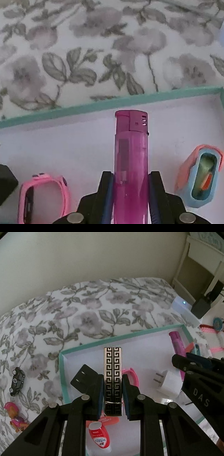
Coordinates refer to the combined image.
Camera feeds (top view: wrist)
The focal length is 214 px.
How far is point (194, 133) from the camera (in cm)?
20.5
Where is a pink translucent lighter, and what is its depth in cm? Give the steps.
Position in the image: (130, 155)
Edges: (114, 177), (147, 177)
Span in pixels = 147 − 114 = 33 px
True span ≈ 1.9 cm
Depth = focal length × true span / span in pixels = 214 × 1.9 / 33 = 12.3 cm
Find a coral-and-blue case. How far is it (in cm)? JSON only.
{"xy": [200, 179], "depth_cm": 12.7}
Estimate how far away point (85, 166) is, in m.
0.202
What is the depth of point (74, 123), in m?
0.219
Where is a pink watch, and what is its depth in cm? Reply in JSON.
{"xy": [42, 203], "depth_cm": 19.1}
